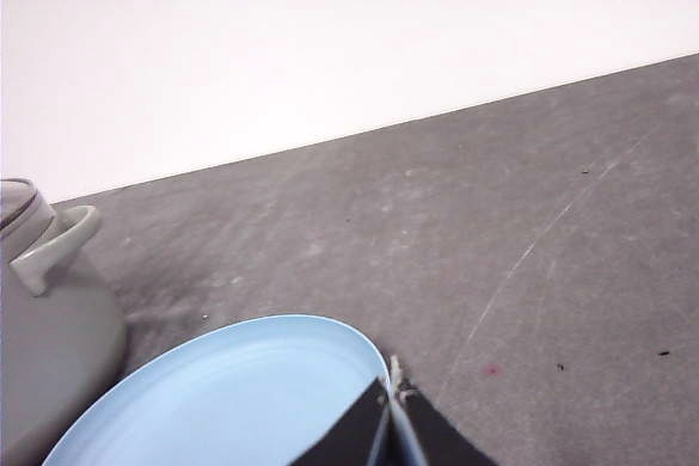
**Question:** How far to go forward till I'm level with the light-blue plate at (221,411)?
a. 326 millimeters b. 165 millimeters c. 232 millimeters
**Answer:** b

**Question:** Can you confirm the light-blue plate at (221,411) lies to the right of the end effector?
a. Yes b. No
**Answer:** b

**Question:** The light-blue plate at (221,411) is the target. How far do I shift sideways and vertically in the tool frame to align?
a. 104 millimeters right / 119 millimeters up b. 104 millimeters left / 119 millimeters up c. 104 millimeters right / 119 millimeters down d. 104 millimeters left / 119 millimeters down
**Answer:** d

